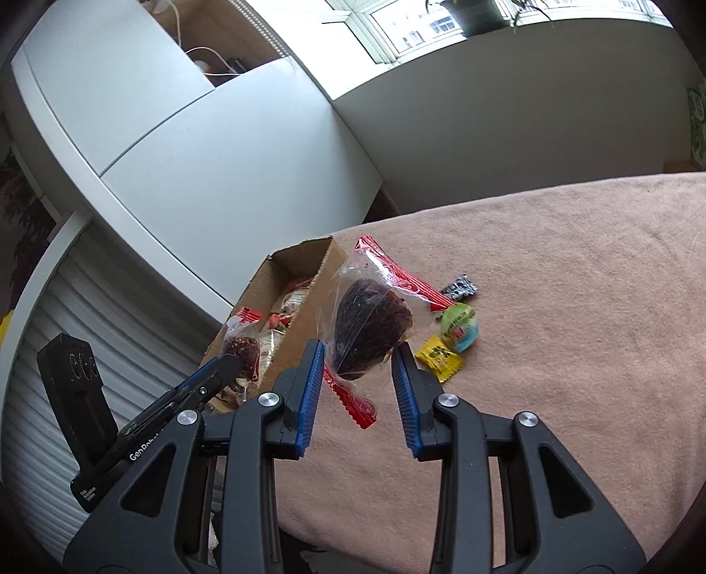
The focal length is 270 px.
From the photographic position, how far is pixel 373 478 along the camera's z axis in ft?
0.582

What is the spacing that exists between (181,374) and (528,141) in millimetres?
993

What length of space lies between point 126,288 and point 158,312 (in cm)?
8.3

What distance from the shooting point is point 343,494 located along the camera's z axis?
0.177m

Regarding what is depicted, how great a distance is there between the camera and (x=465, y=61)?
45.2cm

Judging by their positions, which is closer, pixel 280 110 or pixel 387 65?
pixel 280 110

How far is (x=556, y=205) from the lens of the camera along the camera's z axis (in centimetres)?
24.1

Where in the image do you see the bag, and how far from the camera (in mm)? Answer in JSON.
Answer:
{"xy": [241, 347], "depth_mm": 163}

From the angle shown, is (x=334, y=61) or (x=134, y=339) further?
(x=334, y=61)

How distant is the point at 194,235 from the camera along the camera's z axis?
394mm

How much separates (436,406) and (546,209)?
0.287 metres

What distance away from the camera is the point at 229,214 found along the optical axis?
448 mm

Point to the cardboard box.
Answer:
(305,340)

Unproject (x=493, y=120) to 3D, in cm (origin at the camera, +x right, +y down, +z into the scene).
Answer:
(35.6, -40.5, 54.3)

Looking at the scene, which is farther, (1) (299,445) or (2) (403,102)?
(2) (403,102)

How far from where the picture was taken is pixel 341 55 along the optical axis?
735 mm

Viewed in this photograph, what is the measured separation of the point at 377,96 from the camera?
24.28 inches

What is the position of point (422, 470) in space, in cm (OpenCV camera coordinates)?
(5.1, 14.4, 16.3)

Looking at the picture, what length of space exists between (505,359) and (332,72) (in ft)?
2.929
